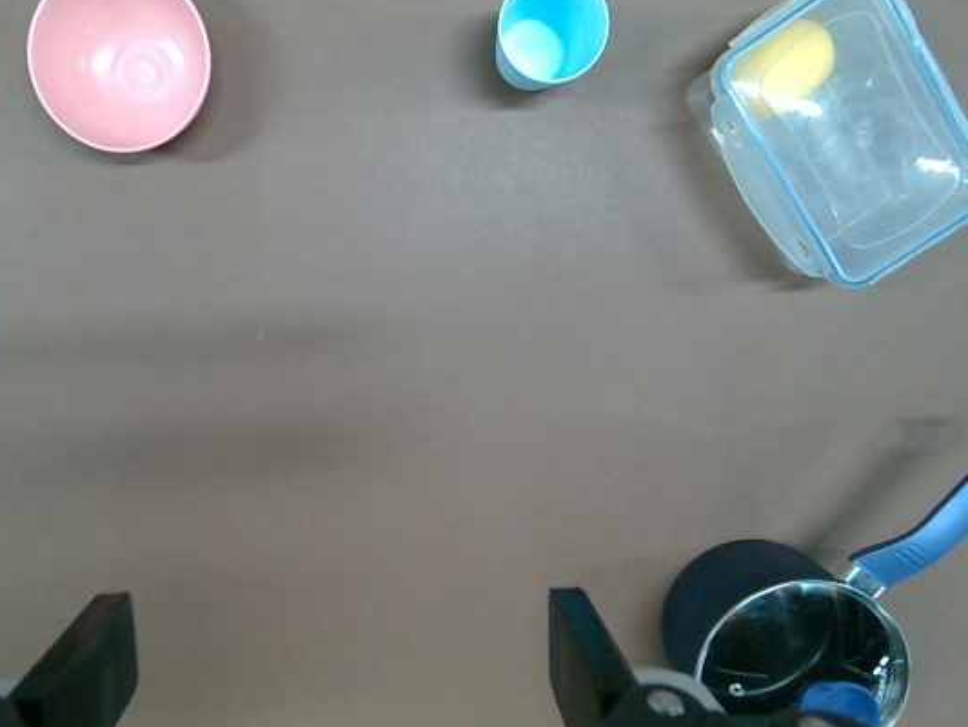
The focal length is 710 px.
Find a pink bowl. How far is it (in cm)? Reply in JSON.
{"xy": [118, 40], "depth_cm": 54.0}
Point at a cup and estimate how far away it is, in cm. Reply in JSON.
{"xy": [554, 13], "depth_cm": 53.3}
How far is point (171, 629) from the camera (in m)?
0.634
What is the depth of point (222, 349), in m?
0.593
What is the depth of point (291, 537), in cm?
61.9
